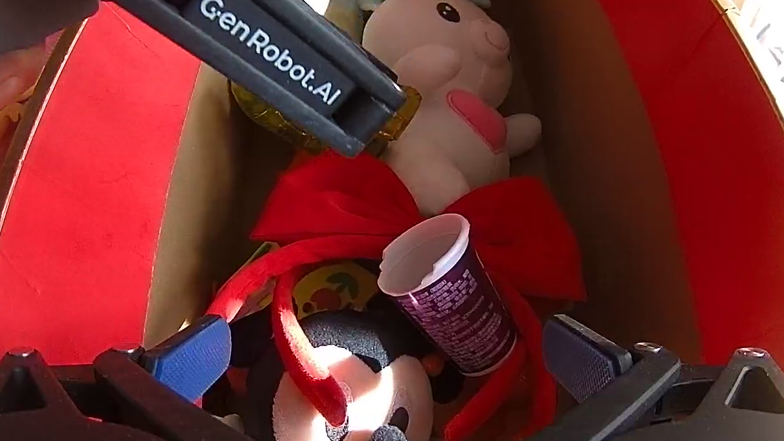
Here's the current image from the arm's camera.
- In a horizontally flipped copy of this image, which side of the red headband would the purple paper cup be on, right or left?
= left
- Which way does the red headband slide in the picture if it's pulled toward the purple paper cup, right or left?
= right
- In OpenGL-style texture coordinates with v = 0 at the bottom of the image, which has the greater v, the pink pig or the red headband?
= the pink pig
